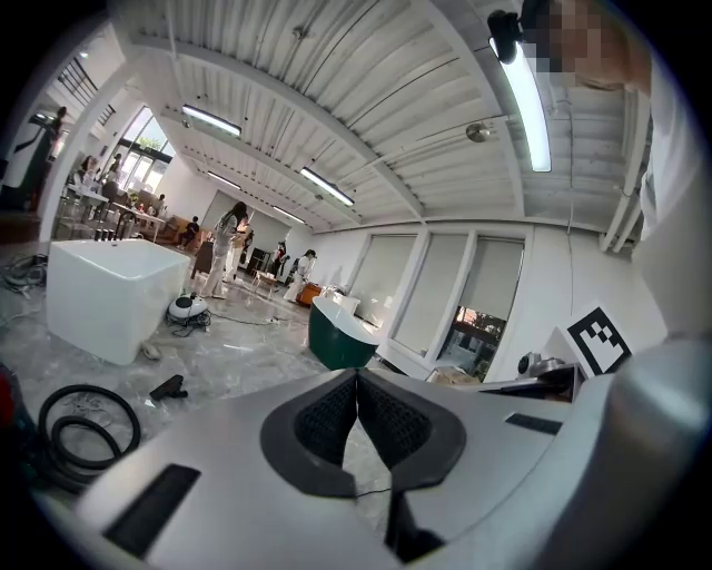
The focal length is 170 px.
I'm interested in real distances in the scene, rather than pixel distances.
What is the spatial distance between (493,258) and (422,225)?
1463 millimetres

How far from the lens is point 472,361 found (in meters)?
1.973

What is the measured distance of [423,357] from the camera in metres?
2.309

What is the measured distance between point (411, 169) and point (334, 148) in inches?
48.52

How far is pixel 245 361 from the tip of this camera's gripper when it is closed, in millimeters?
1669

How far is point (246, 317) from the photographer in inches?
86.33

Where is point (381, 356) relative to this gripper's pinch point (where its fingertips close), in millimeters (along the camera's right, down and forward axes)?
(478, 1158, 2750)

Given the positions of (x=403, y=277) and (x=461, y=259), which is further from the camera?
(x=403, y=277)

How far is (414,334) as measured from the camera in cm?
267.3

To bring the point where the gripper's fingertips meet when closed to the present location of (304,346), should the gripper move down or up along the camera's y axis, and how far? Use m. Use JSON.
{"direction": "down", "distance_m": 0.735}

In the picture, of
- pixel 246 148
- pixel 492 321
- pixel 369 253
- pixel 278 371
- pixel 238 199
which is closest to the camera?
pixel 278 371

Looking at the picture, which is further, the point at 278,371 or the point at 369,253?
the point at 369,253

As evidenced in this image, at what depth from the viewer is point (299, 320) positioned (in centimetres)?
324.3

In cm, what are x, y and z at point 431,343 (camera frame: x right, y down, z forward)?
(120.7, 85.3, 242.7)

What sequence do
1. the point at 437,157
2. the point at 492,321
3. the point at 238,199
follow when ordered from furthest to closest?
the point at 238,199 > the point at 492,321 > the point at 437,157

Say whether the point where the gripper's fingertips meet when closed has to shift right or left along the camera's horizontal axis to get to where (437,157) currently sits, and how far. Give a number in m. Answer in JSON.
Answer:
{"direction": "right", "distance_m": 1.056}

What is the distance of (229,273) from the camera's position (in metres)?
3.454

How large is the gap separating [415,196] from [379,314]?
2.352m

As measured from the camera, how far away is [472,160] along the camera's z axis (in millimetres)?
1468

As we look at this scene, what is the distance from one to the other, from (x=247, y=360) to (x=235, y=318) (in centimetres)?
93.7

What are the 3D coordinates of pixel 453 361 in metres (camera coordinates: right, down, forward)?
(1.470, 1.070, 2.166)

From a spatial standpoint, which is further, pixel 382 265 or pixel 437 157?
pixel 382 265

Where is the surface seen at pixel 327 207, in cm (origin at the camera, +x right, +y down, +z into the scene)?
(-74.6, -232.9, 451.1)

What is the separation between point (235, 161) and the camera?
3.212 metres

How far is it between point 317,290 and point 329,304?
7.221ft

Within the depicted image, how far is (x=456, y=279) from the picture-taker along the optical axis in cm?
233.5

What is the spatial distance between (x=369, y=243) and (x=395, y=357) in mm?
2934
